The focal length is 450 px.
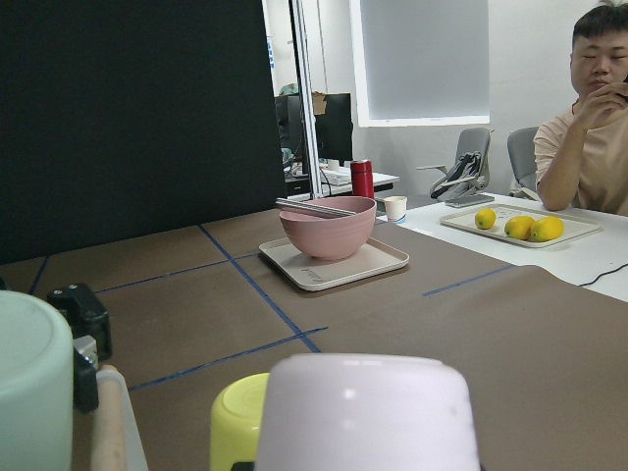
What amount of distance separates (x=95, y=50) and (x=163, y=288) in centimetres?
72.6

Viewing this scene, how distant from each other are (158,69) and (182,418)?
105.4 centimetres

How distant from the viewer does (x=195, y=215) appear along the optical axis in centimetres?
136.8

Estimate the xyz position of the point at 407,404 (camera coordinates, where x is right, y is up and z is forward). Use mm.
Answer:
(20, -37, 99)

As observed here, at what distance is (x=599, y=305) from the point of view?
0.613m

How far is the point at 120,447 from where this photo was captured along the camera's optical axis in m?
0.195

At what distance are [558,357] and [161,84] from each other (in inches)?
46.20

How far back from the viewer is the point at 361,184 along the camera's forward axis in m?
1.352

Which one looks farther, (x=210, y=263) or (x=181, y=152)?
(x=181, y=152)

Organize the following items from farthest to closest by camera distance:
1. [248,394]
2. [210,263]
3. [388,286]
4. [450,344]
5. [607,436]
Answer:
[210,263]
[388,286]
[450,344]
[607,436]
[248,394]

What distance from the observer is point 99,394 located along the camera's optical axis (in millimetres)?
224

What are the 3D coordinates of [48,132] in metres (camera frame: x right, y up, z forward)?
(-0.692, 0.263, 1.176)

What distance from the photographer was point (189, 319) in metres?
0.719

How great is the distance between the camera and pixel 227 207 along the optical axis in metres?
1.406

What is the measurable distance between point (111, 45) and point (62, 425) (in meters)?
1.246

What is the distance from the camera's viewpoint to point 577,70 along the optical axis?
1.357m

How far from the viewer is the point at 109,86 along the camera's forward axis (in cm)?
121.4

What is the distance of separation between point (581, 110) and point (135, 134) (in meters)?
1.291

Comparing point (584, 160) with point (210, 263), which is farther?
point (584, 160)

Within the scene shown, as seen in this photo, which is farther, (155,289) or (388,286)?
(155,289)

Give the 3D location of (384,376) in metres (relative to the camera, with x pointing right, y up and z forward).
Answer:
(0.016, -0.032, 0.104)

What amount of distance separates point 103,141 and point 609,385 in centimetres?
123.5

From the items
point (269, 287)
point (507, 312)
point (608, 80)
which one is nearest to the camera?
point (507, 312)
